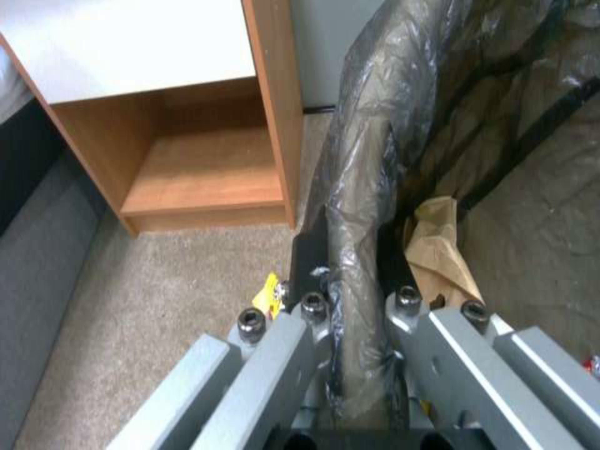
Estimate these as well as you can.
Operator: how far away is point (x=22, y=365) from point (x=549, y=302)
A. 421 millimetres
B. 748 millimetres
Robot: B
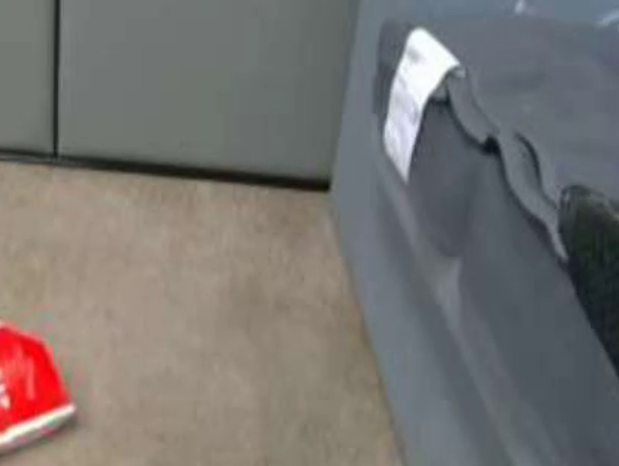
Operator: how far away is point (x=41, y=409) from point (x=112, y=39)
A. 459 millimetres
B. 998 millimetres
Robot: A
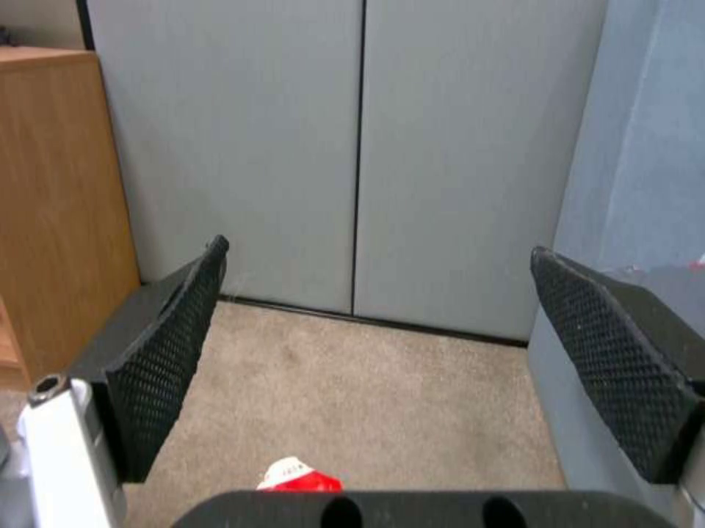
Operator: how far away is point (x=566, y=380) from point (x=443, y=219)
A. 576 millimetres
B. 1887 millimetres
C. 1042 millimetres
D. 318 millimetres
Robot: D
